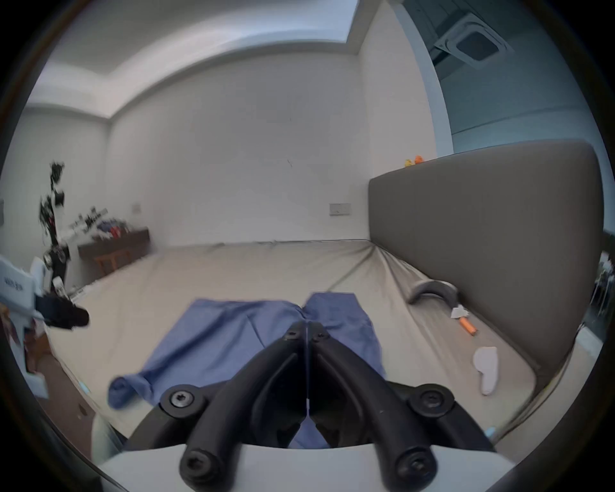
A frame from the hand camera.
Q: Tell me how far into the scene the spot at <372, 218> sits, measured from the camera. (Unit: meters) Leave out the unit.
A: 1.38
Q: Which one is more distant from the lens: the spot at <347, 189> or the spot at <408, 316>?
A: spot at <347, 189>
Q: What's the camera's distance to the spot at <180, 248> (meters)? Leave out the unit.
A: 1.54
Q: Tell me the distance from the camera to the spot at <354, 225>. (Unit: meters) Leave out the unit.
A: 1.50
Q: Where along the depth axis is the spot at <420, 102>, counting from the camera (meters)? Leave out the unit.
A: 0.60
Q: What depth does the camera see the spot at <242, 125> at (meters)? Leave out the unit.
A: 1.31
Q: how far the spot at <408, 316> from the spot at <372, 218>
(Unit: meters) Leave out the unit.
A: 1.00
